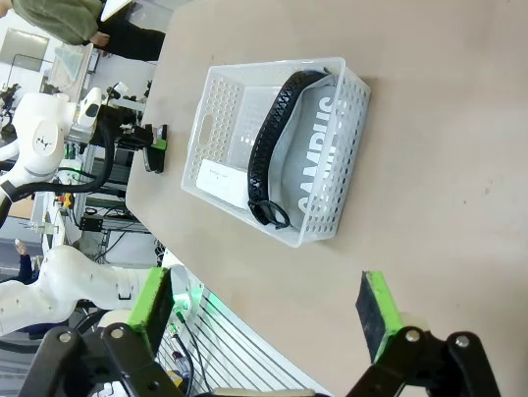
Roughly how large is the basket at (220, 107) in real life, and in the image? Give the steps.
Real size ≈ 21.0 cm
Edges: (253, 226), (295, 60)
Apparent size = sqrt((295 - 253)^2 + (226 - 60)^2) = 171 px
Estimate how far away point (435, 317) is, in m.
0.304
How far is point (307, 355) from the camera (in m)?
0.420
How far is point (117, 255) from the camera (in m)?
2.390
